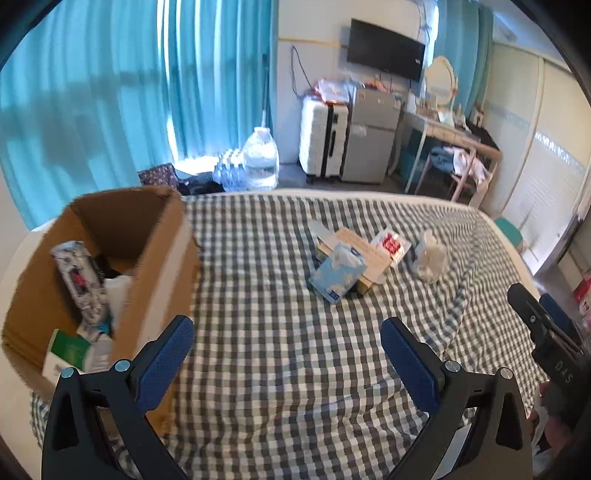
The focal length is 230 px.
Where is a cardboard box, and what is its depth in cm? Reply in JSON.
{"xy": [140, 229], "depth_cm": 28.2}
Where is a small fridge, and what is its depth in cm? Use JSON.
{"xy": [374, 110], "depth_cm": 130.3}
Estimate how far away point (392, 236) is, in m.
0.375
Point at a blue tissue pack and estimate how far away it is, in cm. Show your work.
Pixel: (341, 268)
Edges: (320, 294), (357, 250)
Apparent size = sqrt((357 - 320)^2 + (294 - 250)^2) = 57 px
Real size ≈ 7.8 cm
Depth = focal length * real size / apparent size = 230 * 7.8 / 57 = 31.5 cm
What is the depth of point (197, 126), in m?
1.658
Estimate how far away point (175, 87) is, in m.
1.332
